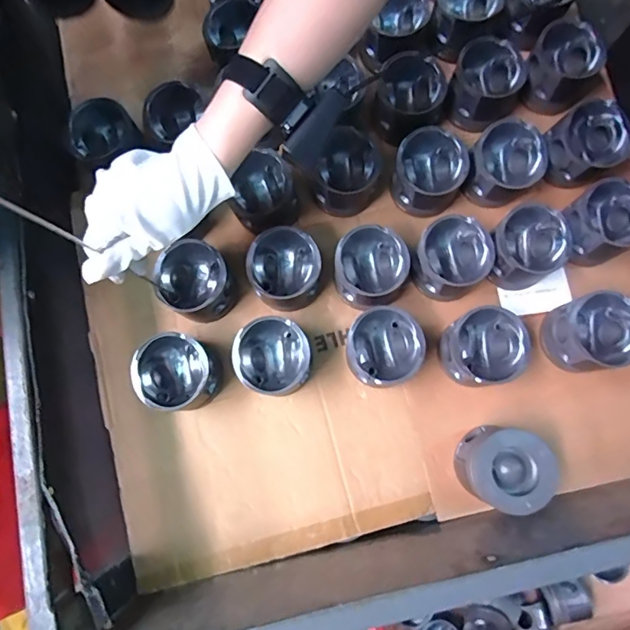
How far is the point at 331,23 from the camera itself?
36.1 centimetres

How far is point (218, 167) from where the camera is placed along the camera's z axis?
1.253 ft

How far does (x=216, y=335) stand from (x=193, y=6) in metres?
0.477

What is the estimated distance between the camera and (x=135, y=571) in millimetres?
546

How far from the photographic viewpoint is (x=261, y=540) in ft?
1.774

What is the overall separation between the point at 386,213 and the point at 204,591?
48.8cm

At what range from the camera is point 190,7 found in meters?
0.672

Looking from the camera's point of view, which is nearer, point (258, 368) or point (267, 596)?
point (267, 596)

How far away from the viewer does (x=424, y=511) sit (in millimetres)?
545

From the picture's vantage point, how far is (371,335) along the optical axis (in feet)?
1.820

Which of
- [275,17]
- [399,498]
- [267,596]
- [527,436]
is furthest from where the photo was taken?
[399,498]

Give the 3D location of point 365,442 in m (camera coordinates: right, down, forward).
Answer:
(0.060, 0.153, 0.564)

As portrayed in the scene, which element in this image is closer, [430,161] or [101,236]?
[101,236]

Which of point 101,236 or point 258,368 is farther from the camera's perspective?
point 258,368

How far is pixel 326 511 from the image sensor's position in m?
0.547

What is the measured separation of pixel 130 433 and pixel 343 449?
25.6cm

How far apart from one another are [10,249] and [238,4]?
417mm

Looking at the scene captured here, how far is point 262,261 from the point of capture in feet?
1.788

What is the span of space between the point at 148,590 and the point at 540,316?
572 mm

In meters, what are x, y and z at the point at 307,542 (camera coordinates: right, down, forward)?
(-0.008, 0.262, 0.542)

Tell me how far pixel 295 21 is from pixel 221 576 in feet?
1.829

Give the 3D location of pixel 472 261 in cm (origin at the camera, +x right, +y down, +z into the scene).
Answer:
(18.7, -6.4, 55.6)

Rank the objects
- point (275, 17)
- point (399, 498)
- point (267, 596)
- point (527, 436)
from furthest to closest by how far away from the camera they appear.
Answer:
point (399, 498) > point (527, 436) > point (267, 596) > point (275, 17)
